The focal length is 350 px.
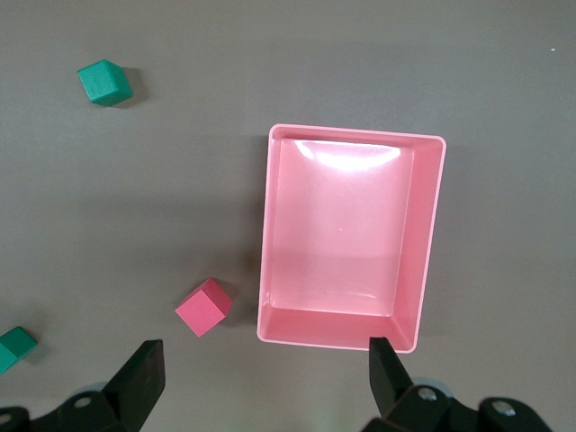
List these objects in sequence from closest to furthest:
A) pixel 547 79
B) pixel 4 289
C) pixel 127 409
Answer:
pixel 127 409, pixel 547 79, pixel 4 289

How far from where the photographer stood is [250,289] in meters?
0.618

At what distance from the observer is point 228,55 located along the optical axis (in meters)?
0.550

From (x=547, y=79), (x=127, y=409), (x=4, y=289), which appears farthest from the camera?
(x=4, y=289)

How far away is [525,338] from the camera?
0.615 m

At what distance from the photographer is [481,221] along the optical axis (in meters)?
0.581

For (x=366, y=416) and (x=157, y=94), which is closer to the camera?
(x=157, y=94)

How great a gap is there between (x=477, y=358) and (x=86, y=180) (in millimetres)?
760

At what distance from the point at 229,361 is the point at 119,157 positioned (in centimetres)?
41.2

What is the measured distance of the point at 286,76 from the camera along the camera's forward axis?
0.553 m

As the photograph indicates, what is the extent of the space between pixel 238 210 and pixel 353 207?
194 mm

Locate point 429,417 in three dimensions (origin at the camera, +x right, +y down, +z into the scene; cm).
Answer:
(3.8, 5.4, 9.4)

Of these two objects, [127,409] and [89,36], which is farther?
[89,36]

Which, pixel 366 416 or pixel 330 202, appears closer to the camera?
pixel 330 202

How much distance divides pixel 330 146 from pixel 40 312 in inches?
24.09

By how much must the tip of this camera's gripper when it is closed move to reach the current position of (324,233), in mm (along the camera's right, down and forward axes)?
(69, -32, 430)

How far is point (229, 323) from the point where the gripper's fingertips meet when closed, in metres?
0.496

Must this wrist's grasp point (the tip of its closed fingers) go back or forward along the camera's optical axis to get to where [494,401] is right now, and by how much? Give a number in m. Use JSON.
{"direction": "back", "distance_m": 0.066}

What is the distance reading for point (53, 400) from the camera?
2.215 ft

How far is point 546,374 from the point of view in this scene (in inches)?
24.62

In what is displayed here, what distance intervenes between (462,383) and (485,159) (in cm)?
40.7

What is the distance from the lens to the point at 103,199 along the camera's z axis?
59.9cm

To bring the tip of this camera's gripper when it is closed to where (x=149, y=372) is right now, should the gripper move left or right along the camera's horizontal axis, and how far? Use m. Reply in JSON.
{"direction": "left", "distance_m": 0.043}

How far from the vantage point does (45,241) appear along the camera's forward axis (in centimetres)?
61.7

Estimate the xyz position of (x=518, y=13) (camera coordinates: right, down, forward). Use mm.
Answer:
(347, -309, 524)

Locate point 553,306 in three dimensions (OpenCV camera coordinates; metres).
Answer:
(0.459, 0.156, 0.602)

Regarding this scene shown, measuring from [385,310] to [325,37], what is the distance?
46.6cm
